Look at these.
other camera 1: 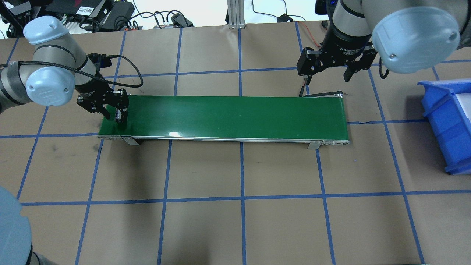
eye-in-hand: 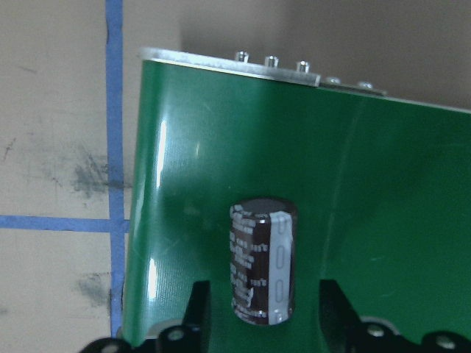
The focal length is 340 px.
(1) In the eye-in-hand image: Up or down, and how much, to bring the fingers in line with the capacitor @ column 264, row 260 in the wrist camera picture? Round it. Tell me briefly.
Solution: Should be 2 centimetres up.
